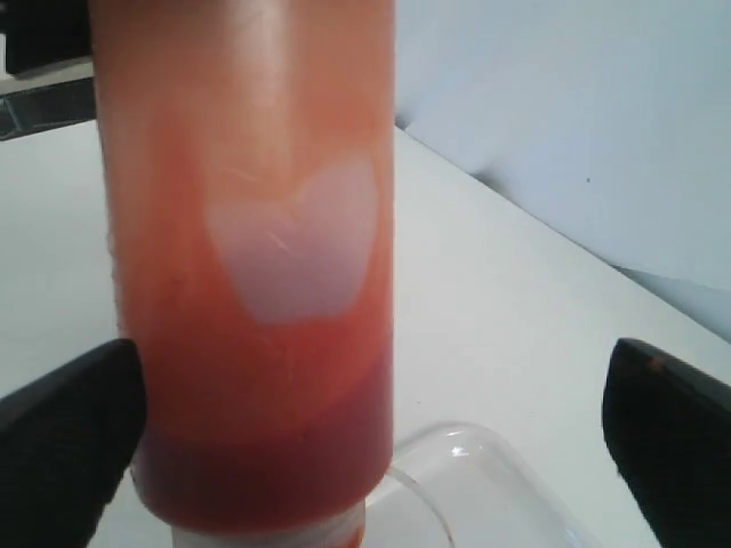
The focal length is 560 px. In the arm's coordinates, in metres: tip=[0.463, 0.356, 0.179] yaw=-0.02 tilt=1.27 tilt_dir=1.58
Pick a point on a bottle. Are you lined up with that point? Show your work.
Bottle: at (244, 109)
Going straight down, the gripper lands: below the picture
Error right in the picture ≈ -0.018 m
Error up in the picture ≈ 0.015 m
Picture right, in the arm's axes = (cos(yaw), sin(yaw)) = (cos(-0.02), sin(-0.02)) = (1.000, -0.020)
Picture up, in the arm's axes = (-sin(yaw), cos(yaw)) = (0.020, 1.000)
Move = error right · picture right + error up · picture up = -0.018 · (1.000, -0.020) + 0.015 · (0.020, 1.000) = (-0.018, 0.015) m
Goal = tip + move = (0.463, 0.356) + (-0.018, 0.015) = (0.445, 0.371) m
Distance to move = √((-0.018)² + 0.015²) = 0.023 m
Lined up (within 0.02 m)? 0.023 ≥ 0.02, so no
